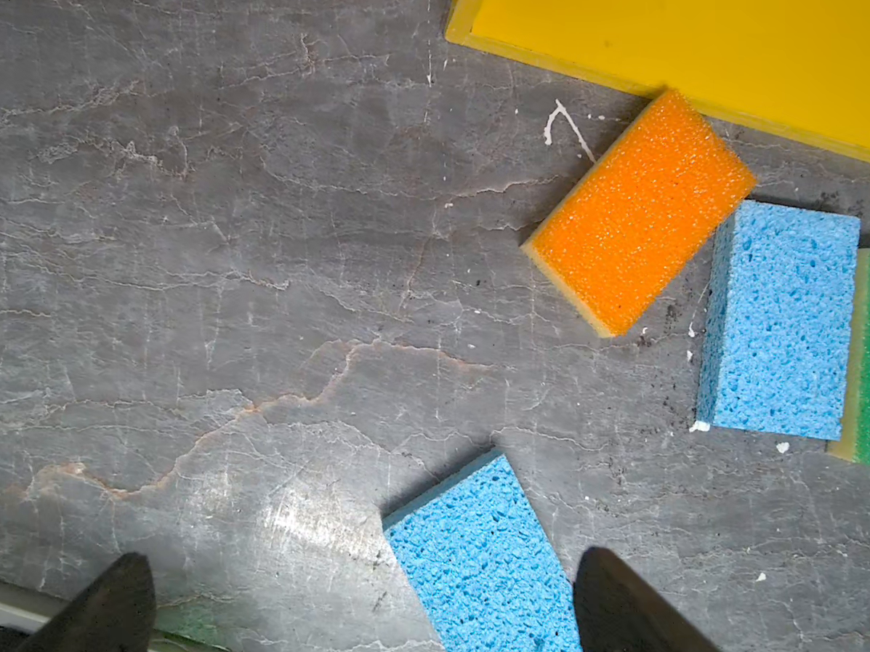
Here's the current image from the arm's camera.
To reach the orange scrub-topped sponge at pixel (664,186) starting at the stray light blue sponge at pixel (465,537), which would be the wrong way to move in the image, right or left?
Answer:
Left.
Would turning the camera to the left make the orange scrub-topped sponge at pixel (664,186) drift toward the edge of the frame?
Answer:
Yes.
